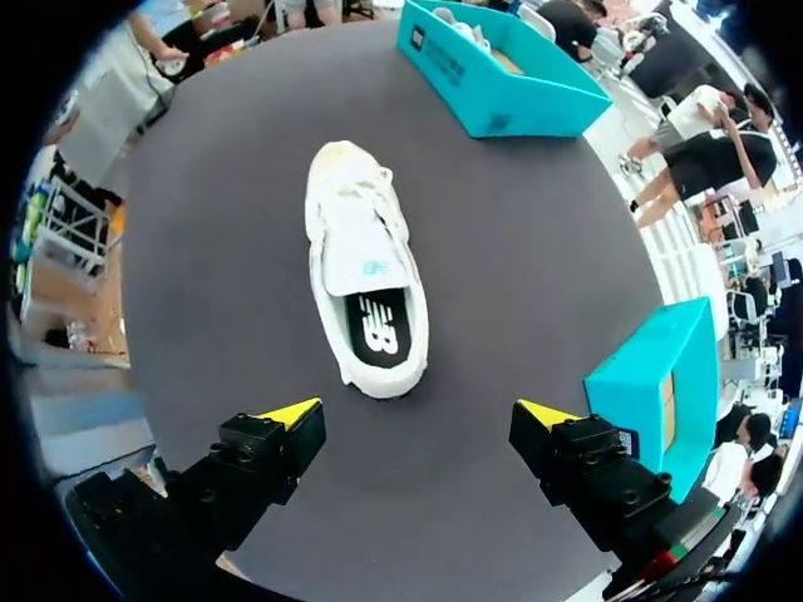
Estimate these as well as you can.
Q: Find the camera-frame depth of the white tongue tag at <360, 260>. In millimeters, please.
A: approximately 202 mm
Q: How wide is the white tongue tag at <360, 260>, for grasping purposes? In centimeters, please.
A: approximately 6.0 cm
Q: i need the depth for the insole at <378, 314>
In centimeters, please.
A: approximately 25.5 cm
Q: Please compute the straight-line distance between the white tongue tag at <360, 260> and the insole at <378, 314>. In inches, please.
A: approximately 2.7 in
